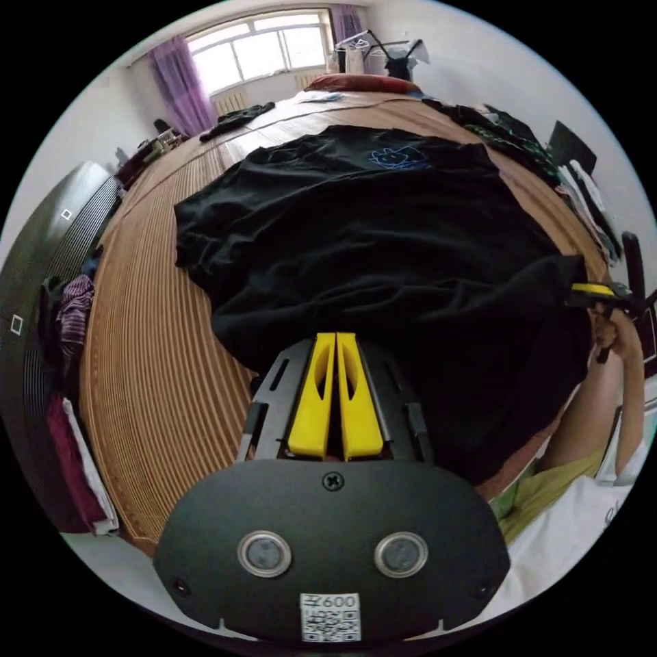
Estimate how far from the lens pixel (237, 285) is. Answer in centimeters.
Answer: about 20.7 centimeters
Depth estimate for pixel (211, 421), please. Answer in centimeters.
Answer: about 17.2 centimeters
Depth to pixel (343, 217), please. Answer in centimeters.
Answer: about 21.8 centimeters
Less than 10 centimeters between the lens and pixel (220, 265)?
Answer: no
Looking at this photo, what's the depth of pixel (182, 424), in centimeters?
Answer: about 17.2 centimeters
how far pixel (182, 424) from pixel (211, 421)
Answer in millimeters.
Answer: about 48 millimeters
